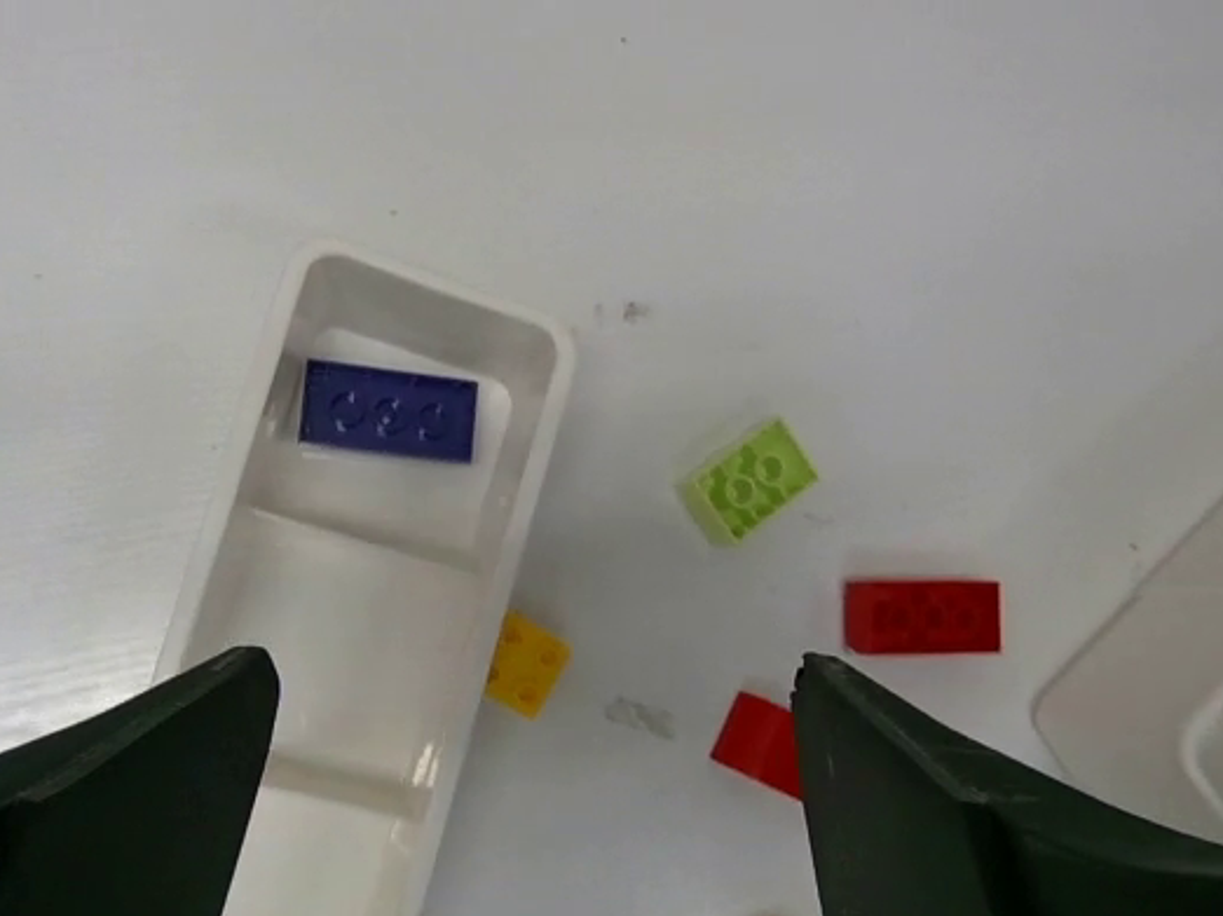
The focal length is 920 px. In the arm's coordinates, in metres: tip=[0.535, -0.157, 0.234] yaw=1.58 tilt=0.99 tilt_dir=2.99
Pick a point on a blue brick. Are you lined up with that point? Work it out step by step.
Blue brick: pixel (359, 408)
Where the gripper would land if lowered straight down: (407, 661)
Error right in the picture ≈ -0.021 m
Error up in the picture ≈ 0.093 m
Picture right, in the arm's axes = (cos(yaw), sin(yaw)) = (cos(1.58), sin(1.58)) = (-0.009, 1.000)
Picture up, in the arm's axes = (-sin(yaw), cos(yaw)) = (-1.000, -0.009)
Move = error right · picture right + error up · picture up = -0.021 · (-0.009, 1.000) + 0.093 · (-1.000, -0.009) = (-0.093, -0.022) m
New position = tip + move = (0.535, -0.157) + (-0.093, -0.022) = (0.442, -0.179) m
Distance to move = √((-0.093)² + (-0.022)²) = 0.096 m
Lined up (within 0.02 m)? 0.096 ≥ 0.02, so no
